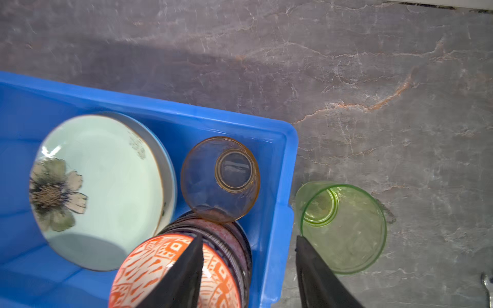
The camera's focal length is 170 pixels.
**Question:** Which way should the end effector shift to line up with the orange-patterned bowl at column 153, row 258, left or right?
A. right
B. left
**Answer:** B. left

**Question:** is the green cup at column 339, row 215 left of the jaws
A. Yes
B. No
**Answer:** B. No

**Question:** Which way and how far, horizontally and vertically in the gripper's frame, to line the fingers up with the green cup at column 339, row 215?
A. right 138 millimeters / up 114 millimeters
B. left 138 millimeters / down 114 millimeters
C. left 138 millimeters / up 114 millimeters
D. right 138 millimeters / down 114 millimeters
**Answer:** D. right 138 millimeters / down 114 millimeters

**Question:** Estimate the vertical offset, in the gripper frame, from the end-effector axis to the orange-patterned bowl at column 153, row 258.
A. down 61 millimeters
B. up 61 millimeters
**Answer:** A. down 61 millimeters

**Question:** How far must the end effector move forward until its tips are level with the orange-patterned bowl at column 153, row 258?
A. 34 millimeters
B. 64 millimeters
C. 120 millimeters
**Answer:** A. 34 millimeters

